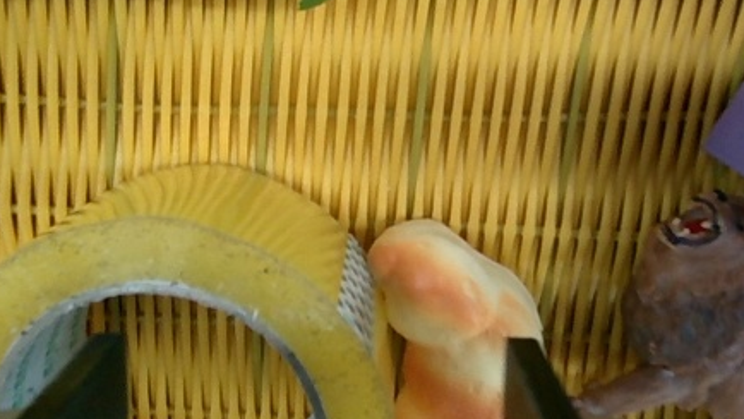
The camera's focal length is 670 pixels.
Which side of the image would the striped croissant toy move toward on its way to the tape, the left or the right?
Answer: left
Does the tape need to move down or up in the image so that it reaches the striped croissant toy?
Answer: down
